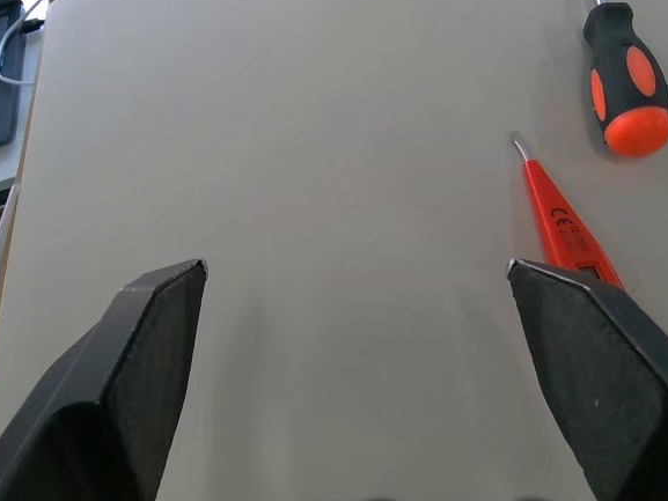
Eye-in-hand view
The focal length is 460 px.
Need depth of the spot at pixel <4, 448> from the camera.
5.5 cm, roughly.

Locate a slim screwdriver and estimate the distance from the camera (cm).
<564, 221>, 15.1 cm

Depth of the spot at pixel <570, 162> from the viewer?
About 16.0 cm from the camera.

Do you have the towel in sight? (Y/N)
N

